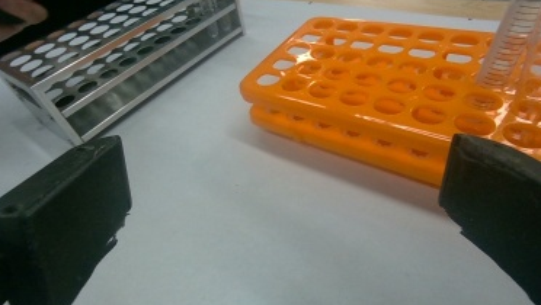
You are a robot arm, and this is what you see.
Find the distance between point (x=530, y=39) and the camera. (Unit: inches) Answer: 6.6 in
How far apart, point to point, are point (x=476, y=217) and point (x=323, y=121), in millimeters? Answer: 134 mm
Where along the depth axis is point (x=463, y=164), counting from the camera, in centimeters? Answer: 7.9 cm
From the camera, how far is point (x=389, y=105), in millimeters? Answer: 195 mm
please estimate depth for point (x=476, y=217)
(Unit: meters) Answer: 0.078 m
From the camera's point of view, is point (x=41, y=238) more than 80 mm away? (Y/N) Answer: N
